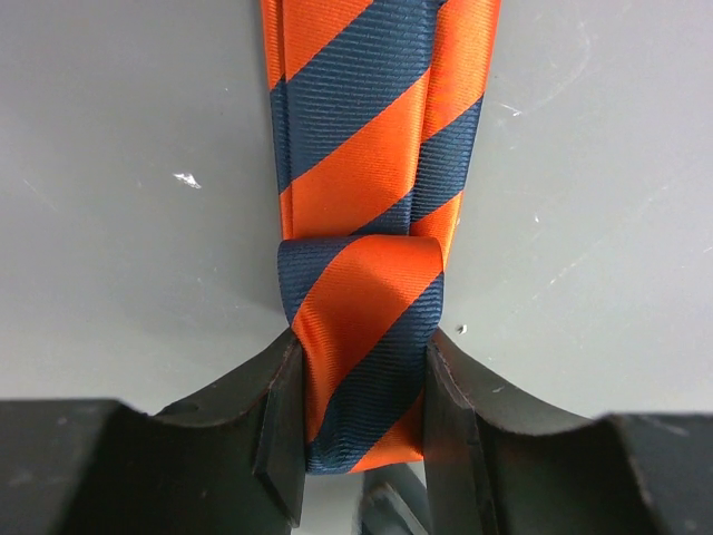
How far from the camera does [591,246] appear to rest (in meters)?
0.150

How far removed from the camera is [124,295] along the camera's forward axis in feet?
0.453

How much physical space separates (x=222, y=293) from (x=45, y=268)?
2.04 inches

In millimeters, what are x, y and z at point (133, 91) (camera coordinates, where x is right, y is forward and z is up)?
(-57, 106, 43)

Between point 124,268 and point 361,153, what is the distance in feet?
0.269

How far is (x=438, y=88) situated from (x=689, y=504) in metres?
0.095

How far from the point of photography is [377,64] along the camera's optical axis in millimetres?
96

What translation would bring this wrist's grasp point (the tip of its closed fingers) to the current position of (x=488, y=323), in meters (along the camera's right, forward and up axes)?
(0.047, 0.014, -0.002)

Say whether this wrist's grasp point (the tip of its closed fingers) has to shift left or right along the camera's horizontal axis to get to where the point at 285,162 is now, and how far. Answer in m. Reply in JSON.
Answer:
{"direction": "left", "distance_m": 0.021}

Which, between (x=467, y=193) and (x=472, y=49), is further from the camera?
(x=467, y=193)

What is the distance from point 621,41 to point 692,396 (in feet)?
0.581

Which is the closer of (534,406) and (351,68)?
(534,406)

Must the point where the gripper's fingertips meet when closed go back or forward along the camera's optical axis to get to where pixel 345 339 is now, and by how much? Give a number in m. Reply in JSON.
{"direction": "back", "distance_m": 0.032}

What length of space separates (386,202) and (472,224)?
0.037 metres

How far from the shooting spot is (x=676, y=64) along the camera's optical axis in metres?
0.118

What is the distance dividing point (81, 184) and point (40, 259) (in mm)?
30

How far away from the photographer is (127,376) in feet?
0.514

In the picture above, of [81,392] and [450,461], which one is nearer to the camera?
[450,461]

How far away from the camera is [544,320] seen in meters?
0.166

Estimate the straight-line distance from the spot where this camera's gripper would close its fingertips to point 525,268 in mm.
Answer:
59

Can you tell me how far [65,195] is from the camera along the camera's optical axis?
0.118 meters

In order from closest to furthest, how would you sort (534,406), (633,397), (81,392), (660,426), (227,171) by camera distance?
(660,426) → (534,406) → (227,171) → (81,392) → (633,397)

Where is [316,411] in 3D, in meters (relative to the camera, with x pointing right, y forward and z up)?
(-0.012, 0.120, -0.039)

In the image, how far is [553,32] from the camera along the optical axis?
0.362ft

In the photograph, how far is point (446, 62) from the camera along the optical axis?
0.100 m

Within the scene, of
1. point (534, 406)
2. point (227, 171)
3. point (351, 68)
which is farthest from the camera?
point (227, 171)

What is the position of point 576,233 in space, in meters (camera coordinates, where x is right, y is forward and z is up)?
(0.072, 0.146, 0.012)
